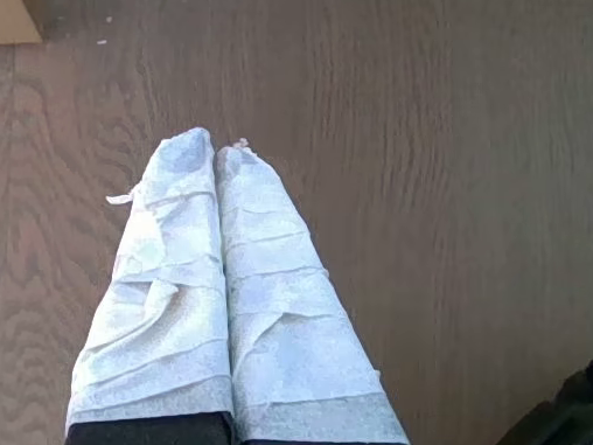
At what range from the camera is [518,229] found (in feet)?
2.369

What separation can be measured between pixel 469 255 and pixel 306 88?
0.204 metres

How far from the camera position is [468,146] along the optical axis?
2.366 ft

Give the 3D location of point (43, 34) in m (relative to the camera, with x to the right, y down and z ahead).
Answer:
(-0.228, -0.171, 0.659)

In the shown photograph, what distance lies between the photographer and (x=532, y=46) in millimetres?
740

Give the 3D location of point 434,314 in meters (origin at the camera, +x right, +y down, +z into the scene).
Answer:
(0.115, 0.079, 0.702)

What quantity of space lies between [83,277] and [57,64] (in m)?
0.194

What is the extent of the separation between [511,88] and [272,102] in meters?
0.215

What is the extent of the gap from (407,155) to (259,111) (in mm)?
137

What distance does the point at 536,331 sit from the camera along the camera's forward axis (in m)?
0.717

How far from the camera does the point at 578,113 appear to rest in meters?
0.741

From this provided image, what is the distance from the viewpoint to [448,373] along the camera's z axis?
0.699m

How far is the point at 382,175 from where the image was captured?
70.5 cm

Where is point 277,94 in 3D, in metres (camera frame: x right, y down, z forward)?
(-0.019, -0.116, 0.695)

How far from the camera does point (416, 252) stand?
0.704 meters

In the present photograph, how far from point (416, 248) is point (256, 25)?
245 mm

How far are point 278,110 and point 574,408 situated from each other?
1.115 feet

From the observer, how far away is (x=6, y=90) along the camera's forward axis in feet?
2.116
